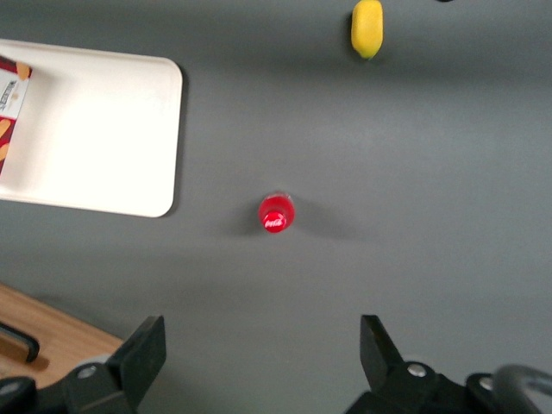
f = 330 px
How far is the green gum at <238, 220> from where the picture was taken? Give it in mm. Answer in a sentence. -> I don't see the green gum anywhere in the frame.
Depth to the tray at <96, 129>, please. Give it in mm. Answer in a sentence. -> The distance between the lens and the tray at <96, 129> is 565 millimetres.
